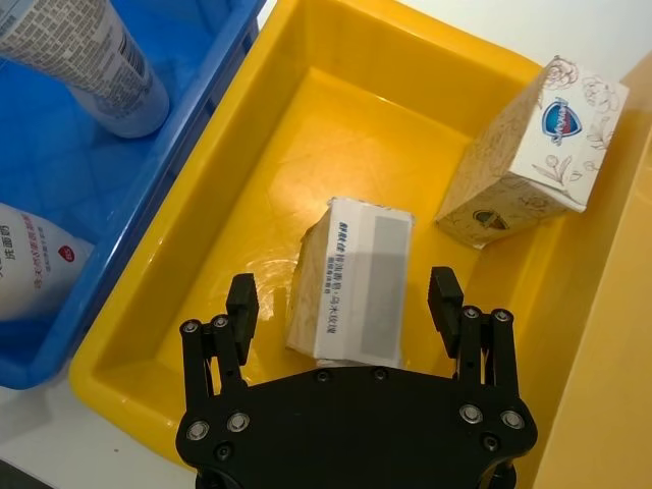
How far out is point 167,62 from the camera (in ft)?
0.885

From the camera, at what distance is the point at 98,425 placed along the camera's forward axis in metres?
0.235

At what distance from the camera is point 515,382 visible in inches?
5.40

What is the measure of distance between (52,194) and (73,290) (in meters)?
0.113

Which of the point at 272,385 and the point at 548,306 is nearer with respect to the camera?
the point at 272,385

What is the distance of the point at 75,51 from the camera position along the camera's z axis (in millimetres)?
175

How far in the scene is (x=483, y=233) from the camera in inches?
8.80

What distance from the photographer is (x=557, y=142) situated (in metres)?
0.160

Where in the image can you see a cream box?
[351, 276]

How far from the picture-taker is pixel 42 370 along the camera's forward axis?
0.561 feet

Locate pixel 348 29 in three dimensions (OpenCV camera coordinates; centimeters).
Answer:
(1.2, -11.7, 21.7)

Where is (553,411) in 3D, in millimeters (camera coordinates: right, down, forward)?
(77, 57, 136)

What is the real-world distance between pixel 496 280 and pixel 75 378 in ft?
0.676

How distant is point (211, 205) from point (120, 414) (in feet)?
0.357

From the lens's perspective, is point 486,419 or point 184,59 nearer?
point 486,419

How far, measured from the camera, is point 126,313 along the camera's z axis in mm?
182

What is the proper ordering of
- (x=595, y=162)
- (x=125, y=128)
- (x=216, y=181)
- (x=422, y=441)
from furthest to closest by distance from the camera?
(x=125, y=128) > (x=216, y=181) > (x=595, y=162) > (x=422, y=441)

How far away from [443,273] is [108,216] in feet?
0.680
